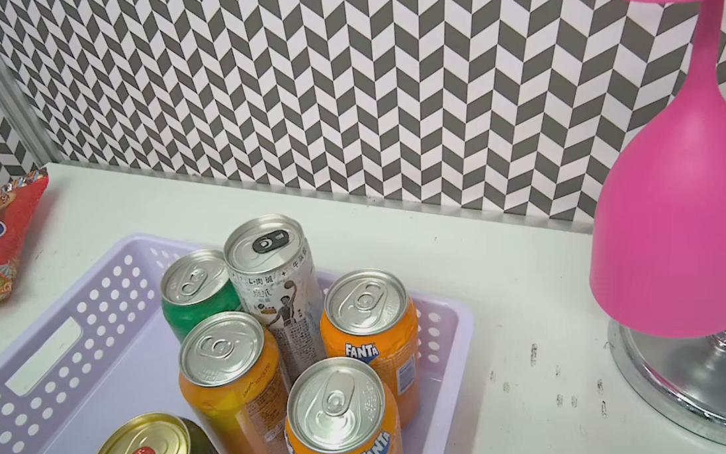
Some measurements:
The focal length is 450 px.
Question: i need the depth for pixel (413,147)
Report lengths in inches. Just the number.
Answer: 20.6

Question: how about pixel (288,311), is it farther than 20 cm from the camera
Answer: yes

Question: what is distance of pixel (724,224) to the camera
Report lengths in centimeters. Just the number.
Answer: 22.1

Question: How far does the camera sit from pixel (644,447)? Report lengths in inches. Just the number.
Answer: 12.7

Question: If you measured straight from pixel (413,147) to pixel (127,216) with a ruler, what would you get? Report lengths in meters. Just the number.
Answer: 0.392

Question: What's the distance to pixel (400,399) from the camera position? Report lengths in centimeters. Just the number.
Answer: 30.4

